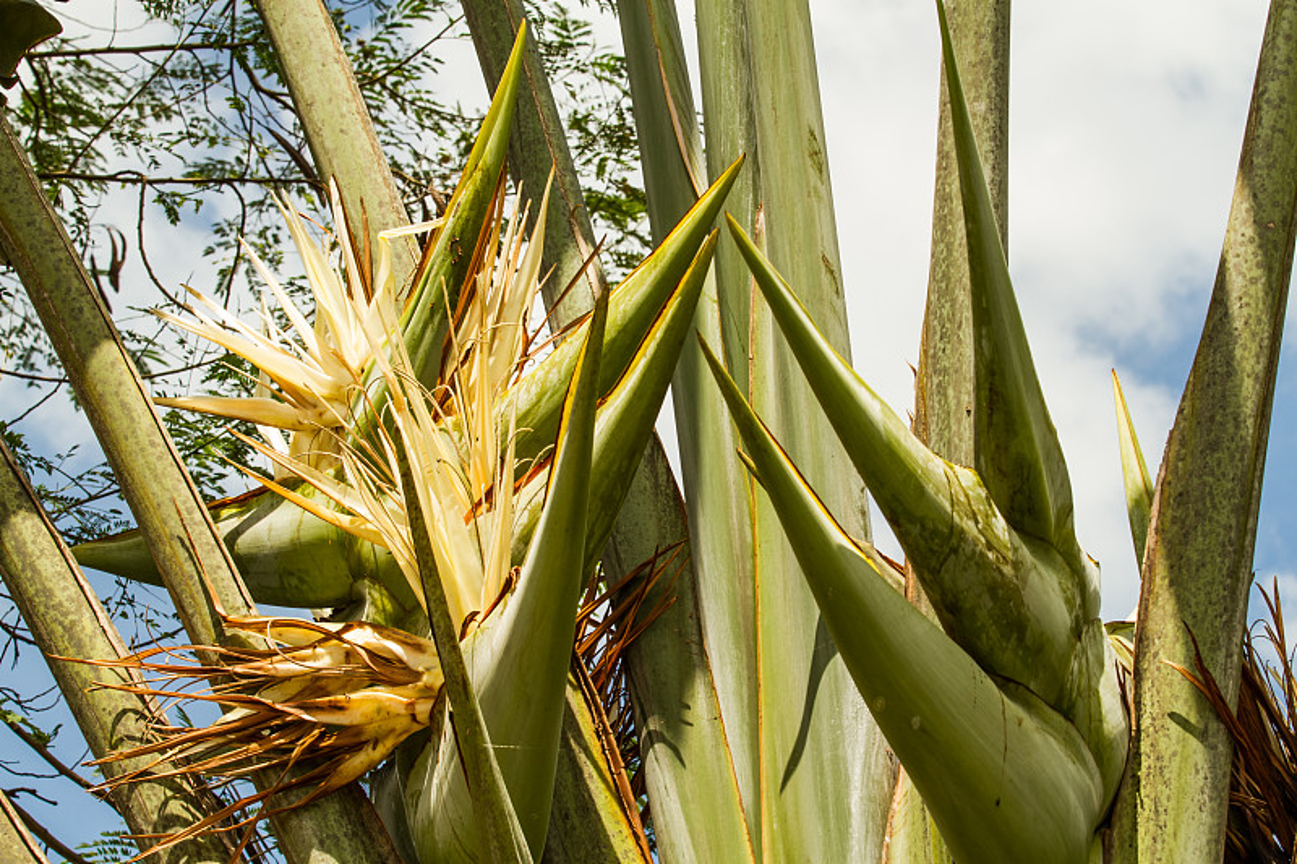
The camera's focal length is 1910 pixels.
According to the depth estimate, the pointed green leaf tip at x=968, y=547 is 1075 millimetres from the camera.
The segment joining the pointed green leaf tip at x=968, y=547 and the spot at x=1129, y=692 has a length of 164 millimetres.
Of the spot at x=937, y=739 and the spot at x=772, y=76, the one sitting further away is the spot at x=772, y=76.
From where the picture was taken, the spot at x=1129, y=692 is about 1153 millimetres away.
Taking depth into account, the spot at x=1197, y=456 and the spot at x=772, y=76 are 530 millimetres apart.
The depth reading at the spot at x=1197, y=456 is 1127 millimetres.
